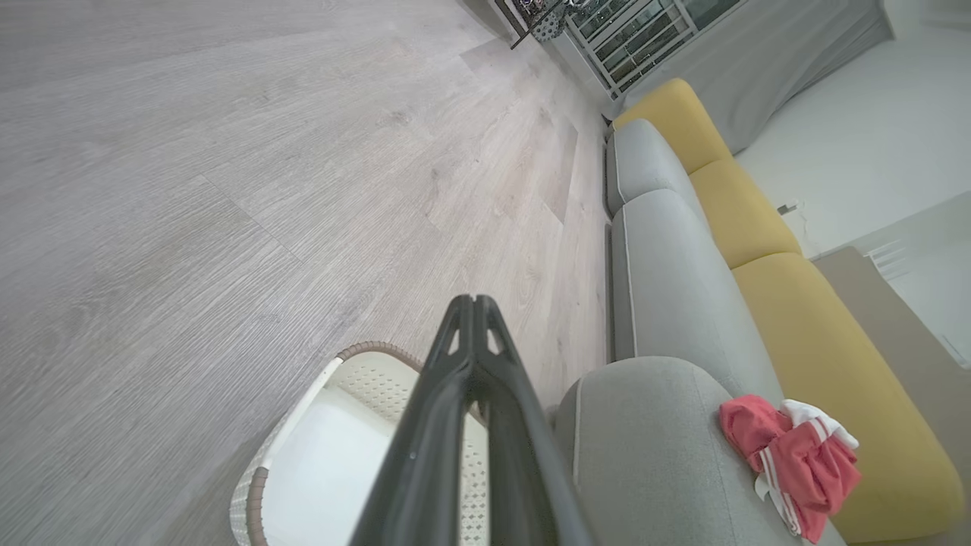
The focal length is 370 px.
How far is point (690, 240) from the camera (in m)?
1.39
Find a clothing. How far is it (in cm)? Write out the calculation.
Location: (793, 459)
Edge pixels: (755, 485), (832, 418)
Apparent span = sqrt((832 - 755)**2 + (485 - 418)**2) = 102 px
Physical span ~ 14.6 cm
Distance from the camera = focal length * physical span / apparent span = 370 * 14.6 / 102 = 53.0 cm
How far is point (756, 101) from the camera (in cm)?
321.9
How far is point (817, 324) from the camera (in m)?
1.40
